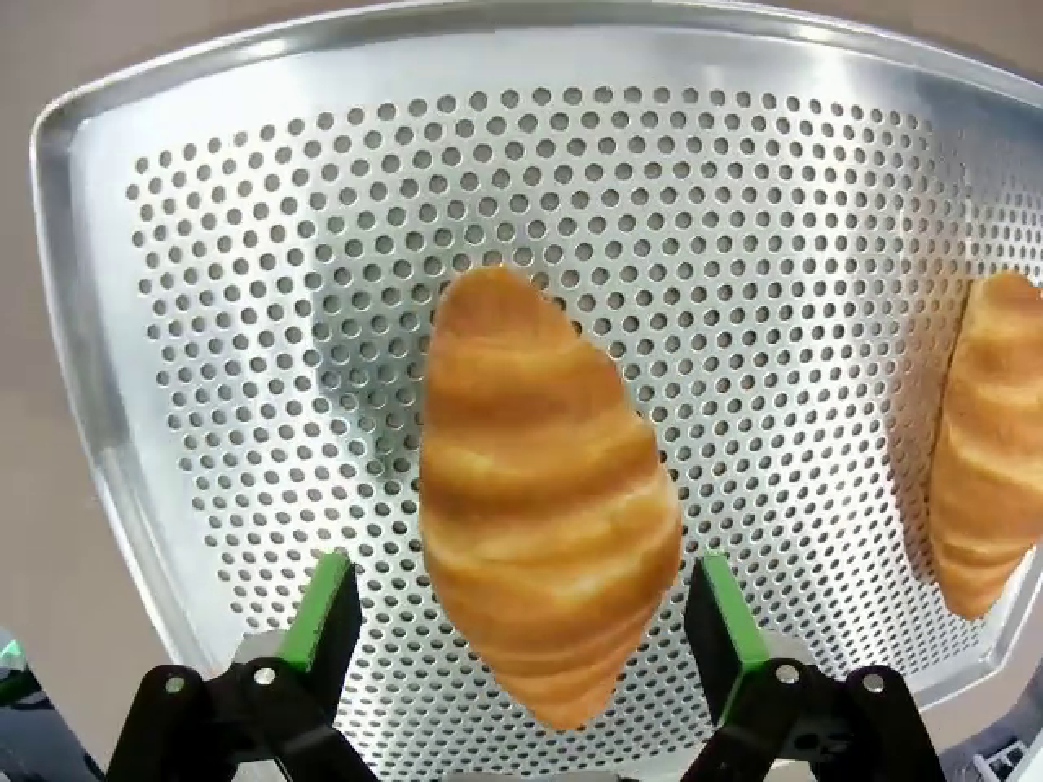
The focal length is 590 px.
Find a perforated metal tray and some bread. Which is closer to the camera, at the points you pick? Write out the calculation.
Perforated metal tray: pixel (761, 199), depth ≈ 15.1 cm
Bread: pixel (551, 514), depth ≈ 12.9 cm
Compare the depths: 12.9 < 15.1
Answer: bread
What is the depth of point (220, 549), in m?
0.173
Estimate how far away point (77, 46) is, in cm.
11.7
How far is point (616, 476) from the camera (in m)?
0.132
